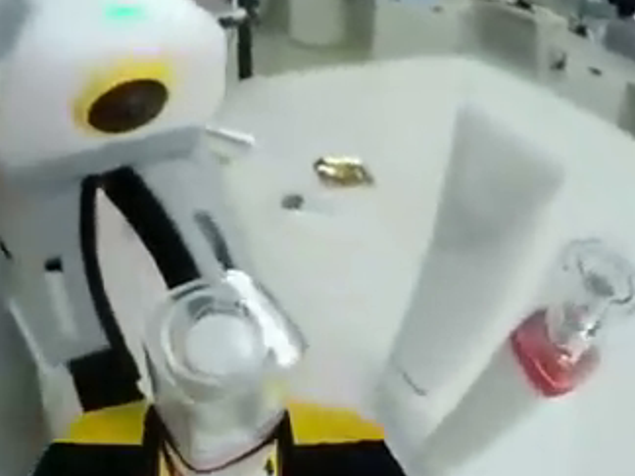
Prompt: If you stretched a string from the white tube @ <483, 251> straight to the surface at <49, 390>, how long would it be?
Response: approximately 279mm

Prompt: Am I right that the surface at <357, 24> is closer to the camera than the white tube @ <483, 251>, or not? Yes or no?
Response: no

Prompt: Estimate the camera's range to the surface at <381, 20>.
Response: approximately 2772mm

Prompt: nearer the camera? the surface at <59, 85> or the surface at <22, 365>
Response: the surface at <59, 85>

Prompt: Camera-to-surface at <512, 306> range?
Response: approximately 346mm

Prompt: What depth would a depth sensor at the camera report for the surface at <49, 390>?
Response: approximately 229mm

